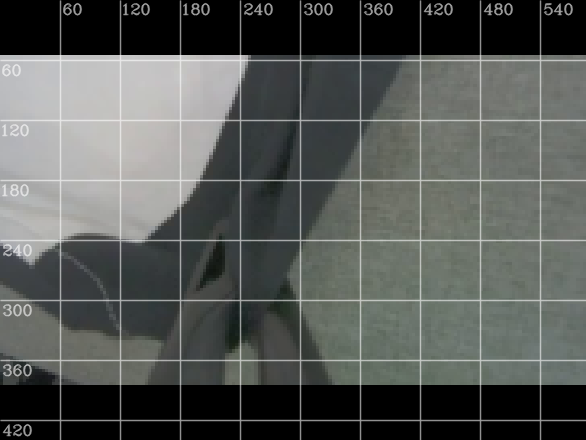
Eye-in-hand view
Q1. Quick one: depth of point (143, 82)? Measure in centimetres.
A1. 11.8 cm

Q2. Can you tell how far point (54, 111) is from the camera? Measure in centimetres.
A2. 12.4 cm

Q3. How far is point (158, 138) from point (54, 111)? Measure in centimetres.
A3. 4.1 cm

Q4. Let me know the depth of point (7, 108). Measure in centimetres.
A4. 12.4 cm

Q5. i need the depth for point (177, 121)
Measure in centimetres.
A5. 12.1 cm

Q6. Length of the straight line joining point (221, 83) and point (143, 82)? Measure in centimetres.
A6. 2.7 cm

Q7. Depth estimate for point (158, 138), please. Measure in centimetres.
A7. 12.3 cm

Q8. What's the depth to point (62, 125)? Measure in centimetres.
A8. 12.6 cm

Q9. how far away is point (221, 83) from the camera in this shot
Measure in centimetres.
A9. 11.6 cm

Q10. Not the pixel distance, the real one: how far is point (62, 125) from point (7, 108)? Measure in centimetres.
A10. 2.3 cm

